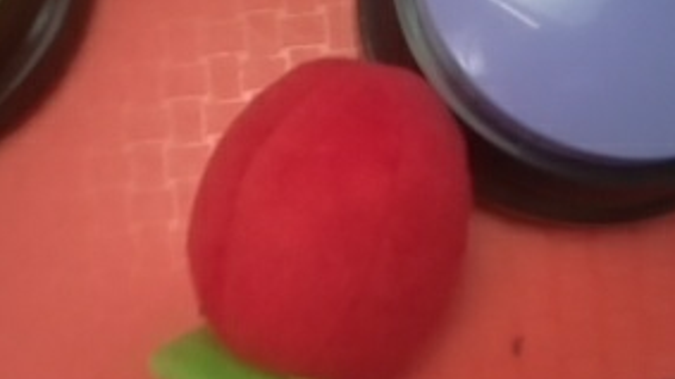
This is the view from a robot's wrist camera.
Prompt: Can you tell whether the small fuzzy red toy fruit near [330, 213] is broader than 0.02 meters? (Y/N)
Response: Y

